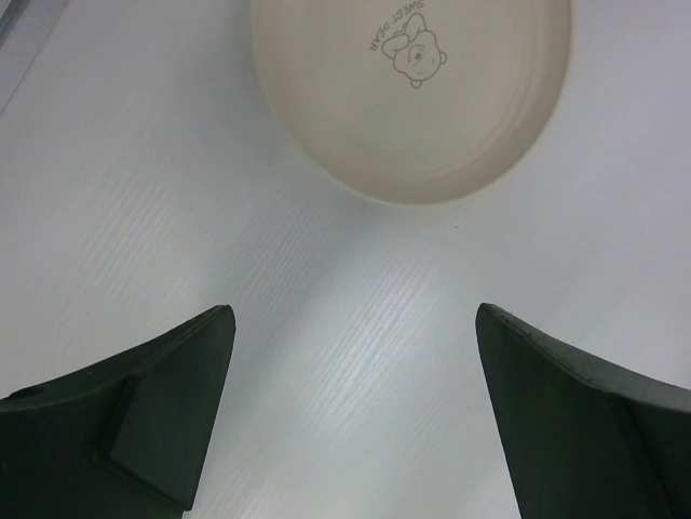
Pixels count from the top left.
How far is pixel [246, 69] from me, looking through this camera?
about 25.2 cm
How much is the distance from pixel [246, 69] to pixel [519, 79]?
about 18.0 cm
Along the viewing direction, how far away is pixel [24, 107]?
about 23.5 cm
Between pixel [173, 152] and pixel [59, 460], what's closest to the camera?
pixel [59, 460]
